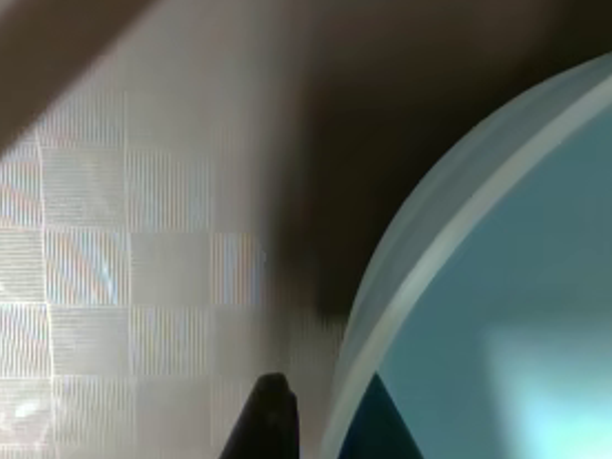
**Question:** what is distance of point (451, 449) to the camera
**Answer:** 12.2 centimetres

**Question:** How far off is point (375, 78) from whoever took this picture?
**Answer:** 10.4 centimetres

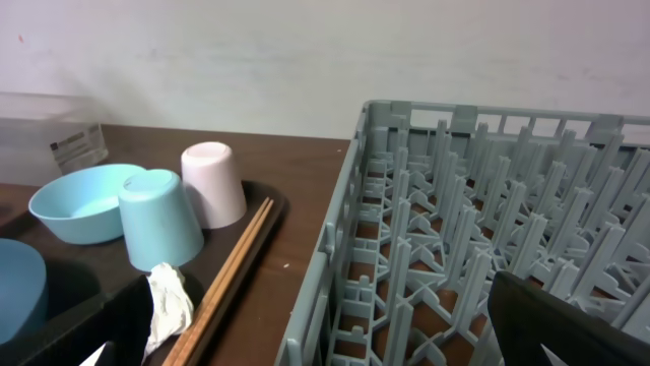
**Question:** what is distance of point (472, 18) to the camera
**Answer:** 49.1 centimetres

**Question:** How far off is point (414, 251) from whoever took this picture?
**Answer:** 32.7 centimetres

